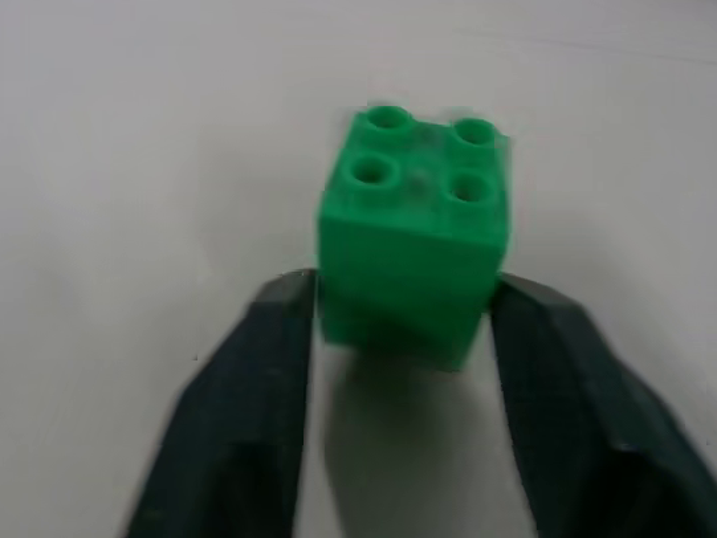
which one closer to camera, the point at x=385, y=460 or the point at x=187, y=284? the point at x=385, y=460
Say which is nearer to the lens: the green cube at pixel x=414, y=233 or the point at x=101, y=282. the green cube at pixel x=414, y=233
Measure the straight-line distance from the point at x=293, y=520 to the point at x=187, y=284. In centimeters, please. about 6.2 cm
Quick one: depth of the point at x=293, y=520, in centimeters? about 7.5 cm
